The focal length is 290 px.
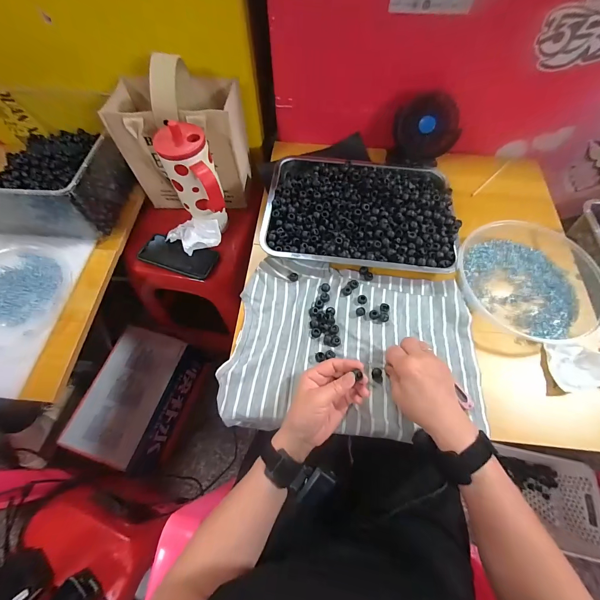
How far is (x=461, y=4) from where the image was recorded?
0.445 metres

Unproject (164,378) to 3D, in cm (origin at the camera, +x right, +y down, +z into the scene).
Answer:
(-36.0, 20.7, 78.0)

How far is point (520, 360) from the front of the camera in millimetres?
531

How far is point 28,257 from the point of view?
58.0 centimetres

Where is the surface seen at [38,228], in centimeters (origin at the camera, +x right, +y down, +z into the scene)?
(-54.0, -14.8, 60.9)

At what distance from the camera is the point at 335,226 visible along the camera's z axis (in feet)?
1.765

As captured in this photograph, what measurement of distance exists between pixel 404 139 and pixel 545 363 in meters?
0.466

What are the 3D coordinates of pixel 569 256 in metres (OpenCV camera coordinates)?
(0.494, -0.080, 0.540)

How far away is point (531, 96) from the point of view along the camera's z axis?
1.838 ft

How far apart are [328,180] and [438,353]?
36.1cm

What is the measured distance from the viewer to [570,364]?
1.444ft

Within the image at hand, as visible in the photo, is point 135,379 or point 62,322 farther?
point 135,379

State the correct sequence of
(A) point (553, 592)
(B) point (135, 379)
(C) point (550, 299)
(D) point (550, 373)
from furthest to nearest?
1. (B) point (135, 379)
2. (C) point (550, 299)
3. (D) point (550, 373)
4. (A) point (553, 592)

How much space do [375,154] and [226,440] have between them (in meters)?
0.873

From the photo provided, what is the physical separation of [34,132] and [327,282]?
784mm

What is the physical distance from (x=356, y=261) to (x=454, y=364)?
22.2cm

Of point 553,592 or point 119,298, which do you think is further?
point 119,298

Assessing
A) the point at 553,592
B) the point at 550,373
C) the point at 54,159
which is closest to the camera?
the point at 553,592

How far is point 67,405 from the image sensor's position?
2.883ft

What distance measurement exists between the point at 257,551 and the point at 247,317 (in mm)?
308

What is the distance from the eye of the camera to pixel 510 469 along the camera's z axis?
0.836m

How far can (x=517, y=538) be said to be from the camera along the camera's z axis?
11.54 inches

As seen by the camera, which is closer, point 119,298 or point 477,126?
point 477,126
